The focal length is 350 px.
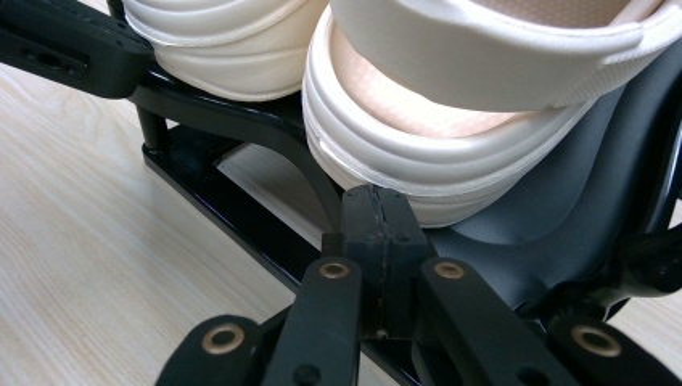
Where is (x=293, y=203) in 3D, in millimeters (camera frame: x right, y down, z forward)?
(-36, 8, 268)

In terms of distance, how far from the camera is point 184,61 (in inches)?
5.37

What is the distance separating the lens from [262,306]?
0.21m

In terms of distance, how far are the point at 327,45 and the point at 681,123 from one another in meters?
0.15

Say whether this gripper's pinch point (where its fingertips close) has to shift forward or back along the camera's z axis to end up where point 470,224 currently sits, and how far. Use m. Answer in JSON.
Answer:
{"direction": "forward", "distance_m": 0.029}

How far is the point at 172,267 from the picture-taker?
0.22 metres

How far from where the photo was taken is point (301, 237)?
0.770 ft

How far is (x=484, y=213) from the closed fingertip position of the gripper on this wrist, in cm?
5.9

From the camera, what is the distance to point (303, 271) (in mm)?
220

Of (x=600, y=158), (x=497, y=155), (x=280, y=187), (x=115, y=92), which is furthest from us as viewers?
(x=280, y=187)

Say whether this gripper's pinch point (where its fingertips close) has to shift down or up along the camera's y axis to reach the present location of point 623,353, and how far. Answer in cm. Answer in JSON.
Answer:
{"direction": "down", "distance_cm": 1.7}

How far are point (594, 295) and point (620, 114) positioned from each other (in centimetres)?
9.8

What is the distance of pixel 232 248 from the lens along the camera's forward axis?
0.23 meters

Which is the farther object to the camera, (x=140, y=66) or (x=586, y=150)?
(x=586, y=150)

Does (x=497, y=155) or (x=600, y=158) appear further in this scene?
(x=600, y=158)

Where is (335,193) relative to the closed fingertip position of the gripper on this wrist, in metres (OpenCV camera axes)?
(-0.011, -0.006, 0.029)

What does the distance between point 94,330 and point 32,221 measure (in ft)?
0.29

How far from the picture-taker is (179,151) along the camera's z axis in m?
0.26

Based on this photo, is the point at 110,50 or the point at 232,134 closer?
the point at 110,50

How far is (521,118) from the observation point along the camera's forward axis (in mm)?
105

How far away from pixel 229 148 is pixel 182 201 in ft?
0.20

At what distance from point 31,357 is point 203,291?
8.4cm

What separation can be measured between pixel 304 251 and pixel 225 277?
0.05m

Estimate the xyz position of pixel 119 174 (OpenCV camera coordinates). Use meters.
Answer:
(-0.161, -0.013, 0.253)

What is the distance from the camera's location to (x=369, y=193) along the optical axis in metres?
0.10

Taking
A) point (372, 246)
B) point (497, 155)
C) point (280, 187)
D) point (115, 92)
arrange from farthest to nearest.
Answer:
point (280, 187) > point (115, 92) > point (497, 155) > point (372, 246)

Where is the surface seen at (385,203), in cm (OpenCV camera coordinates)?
(1.2, 0.3, 9.5)
